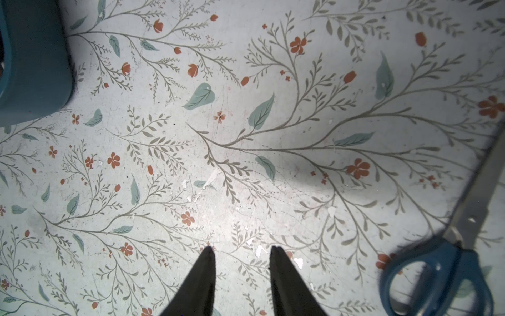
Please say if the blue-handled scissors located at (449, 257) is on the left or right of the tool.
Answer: right
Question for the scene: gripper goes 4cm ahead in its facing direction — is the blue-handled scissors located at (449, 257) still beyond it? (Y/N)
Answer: N
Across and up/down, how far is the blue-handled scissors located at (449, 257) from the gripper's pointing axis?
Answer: 14.6cm right / 3.0cm down
